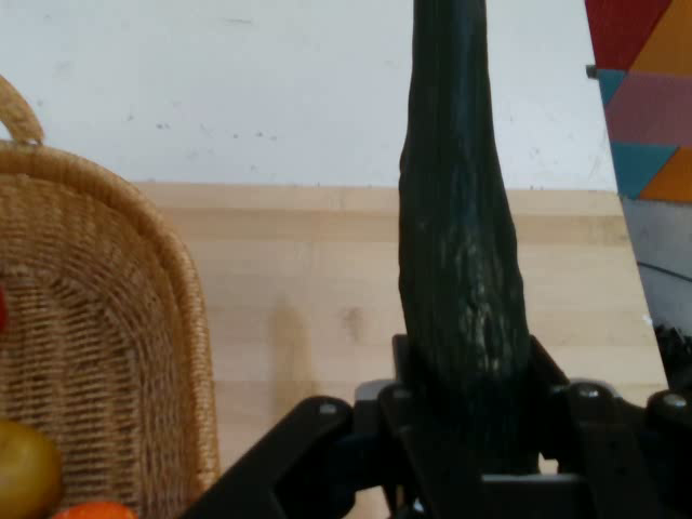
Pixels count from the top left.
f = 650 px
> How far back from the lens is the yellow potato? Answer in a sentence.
The yellow potato sits about 31.0 cm away.
